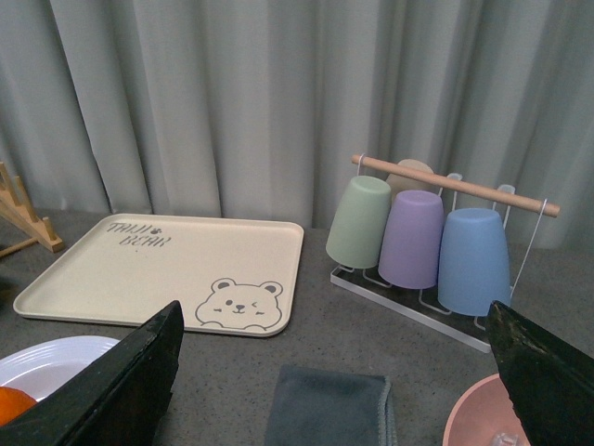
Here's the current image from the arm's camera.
end effector to the cup rack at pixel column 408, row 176 axial (millimetres): 373
Euclidean distance to the plate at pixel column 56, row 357 from fingertips (millimetres): 429
required lateral move for the cup rack: right
